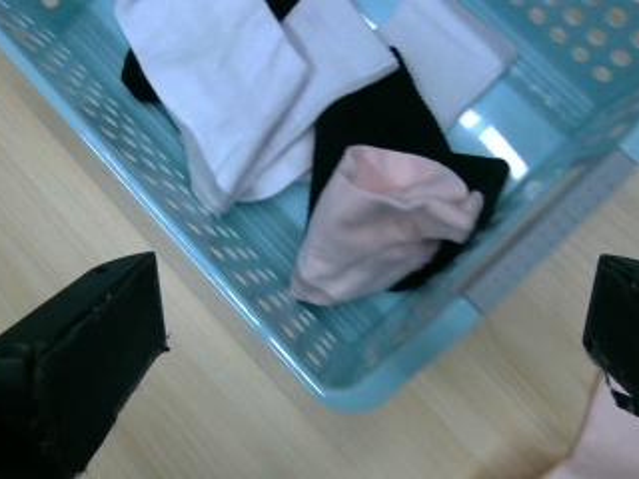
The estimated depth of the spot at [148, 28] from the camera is 26.2 cm.
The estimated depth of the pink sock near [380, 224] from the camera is 18.2 cm.
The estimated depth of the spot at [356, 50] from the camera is 22.8 cm.
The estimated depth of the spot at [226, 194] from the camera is 22.3 cm.
